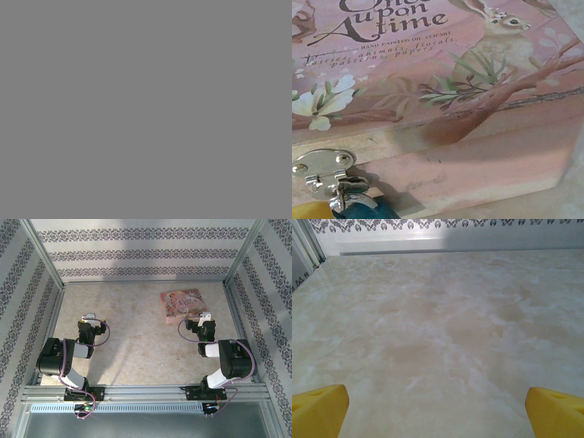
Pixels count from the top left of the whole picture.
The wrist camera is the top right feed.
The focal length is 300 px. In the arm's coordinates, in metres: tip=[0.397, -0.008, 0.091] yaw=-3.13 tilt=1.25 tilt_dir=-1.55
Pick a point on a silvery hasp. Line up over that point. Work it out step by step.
Silvery hasp: pixel (321, 167)
Where the gripper would land: (480, 216)
Gap right in the picture ≈ -0.061 m
Gap up in the picture ≈ 0.023 m
Picture right, in the arm's axes = (cos(yaw), sin(yaw)) = (cos(-3.13), sin(-3.13)) = (-1.000, -0.012)
Picture up, in the arm's axes = (-sin(yaw), cos(yaw)) = (0.012, -1.000)
Move = gap right * picture right + gap up * picture up = -0.061 * (-1.000, -0.012) + 0.023 * (0.012, -1.000) = (0.061, -0.022) m
Goal = tip + move = (0.397, -0.008) + (0.061, -0.022) = (0.458, -0.030) m
Length of the move = sqrt(0.061^2 + (-0.022)^2) = 0.065 m
Already lined up (within 0.02 m)? 0.065 >= 0.02, so no
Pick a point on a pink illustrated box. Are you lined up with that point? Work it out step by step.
Pink illustrated box: pixel (426, 55)
Where the gripper would land: (480, 216)
Gap right in the picture ≈ -0.025 m
Gap up in the picture ≈ 0.075 m
Picture right, in the arm's axes = (cos(yaw), sin(yaw)) = (cos(-3.13), sin(-3.13)) = (-1.000, -0.012)
Picture up, in the arm's axes = (-sin(yaw), cos(yaw)) = (0.012, -1.000)
Move = gap right * picture right + gap up * picture up = -0.025 * (-1.000, -0.012) + 0.075 * (0.012, -1.000) = (0.026, -0.075) m
Goal = tip + move = (0.397, -0.008) + (0.026, -0.075) = (0.423, -0.083) m
Length of the move = sqrt(0.026^2 + (-0.075)^2) = 0.079 m
Lined up (within 0.02 m)? 0.079 >= 0.02, so no
